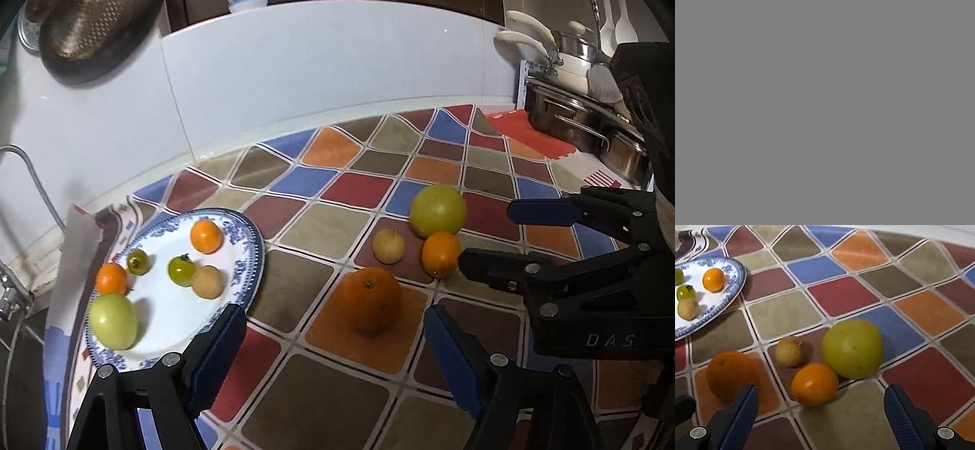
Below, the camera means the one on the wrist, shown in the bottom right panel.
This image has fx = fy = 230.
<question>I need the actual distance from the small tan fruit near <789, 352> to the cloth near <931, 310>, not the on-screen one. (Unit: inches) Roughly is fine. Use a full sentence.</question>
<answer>The cloth near <931, 310> lies at a distance from the small tan fruit near <789, 352> of about 7 in.</answer>
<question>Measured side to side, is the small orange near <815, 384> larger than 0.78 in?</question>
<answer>Yes.</answer>
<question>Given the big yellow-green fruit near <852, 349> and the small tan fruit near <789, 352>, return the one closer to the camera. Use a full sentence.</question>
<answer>Out of the big yellow-green fruit near <852, 349> and the small tan fruit near <789, 352>, closest to the camera is the big yellow-green fruit.</answer>
